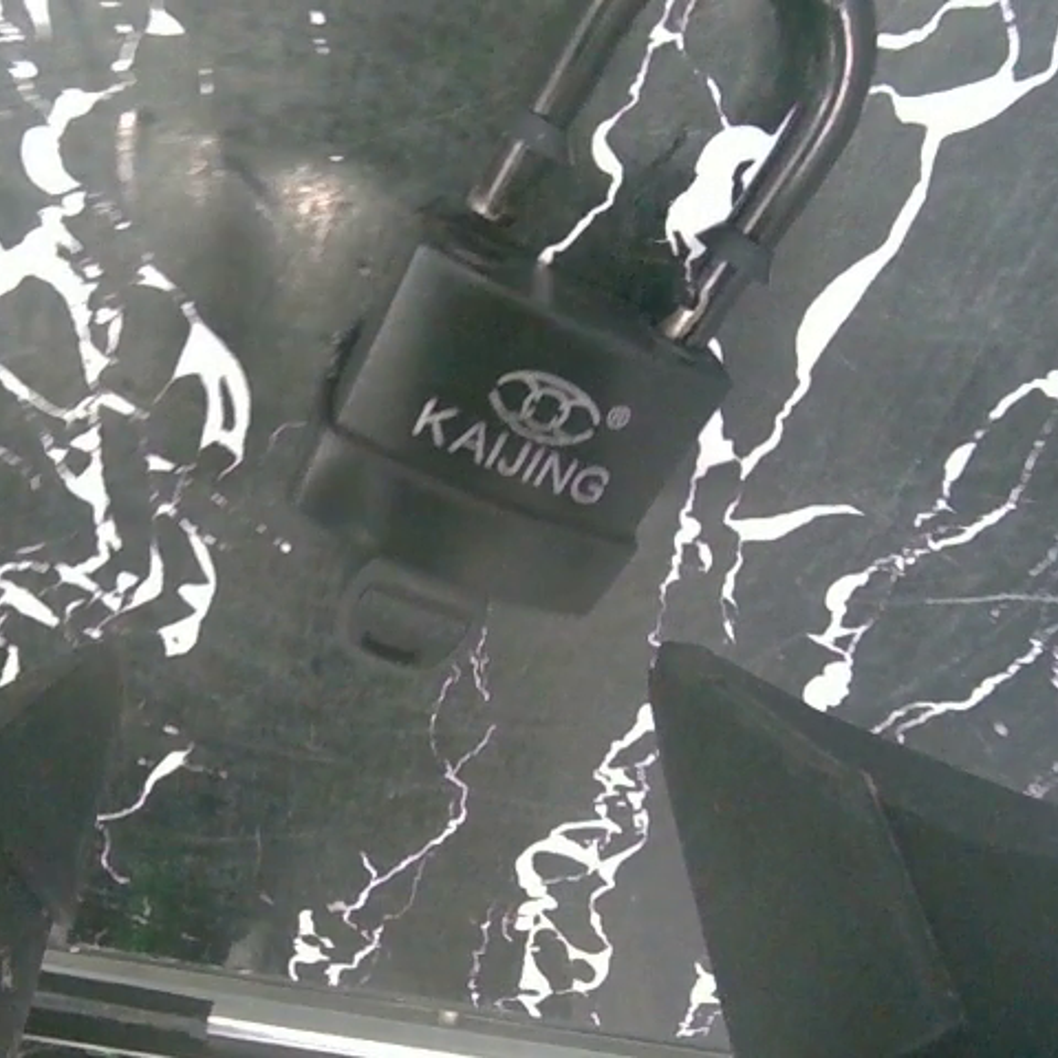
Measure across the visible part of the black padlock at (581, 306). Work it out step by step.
Real size ≈ 5.0 cm
Opposite edges: (432, 220), (726, 390)
Apparent size = √((726 - 432)² + (390 - 220)²) = 340 px
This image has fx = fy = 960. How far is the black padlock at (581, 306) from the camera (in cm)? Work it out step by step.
Distance from the camera = focal length × real size / apparent size = 960 × 5.0 / 340 = 14.1 cm
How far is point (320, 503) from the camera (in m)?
0.152
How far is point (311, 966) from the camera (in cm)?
28.3
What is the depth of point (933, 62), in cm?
13.3
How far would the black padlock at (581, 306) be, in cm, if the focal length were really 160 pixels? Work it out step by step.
Distance from the camera = focal length × real size / apparent size = 160 × 5.0 / 340 = 2.4 cm
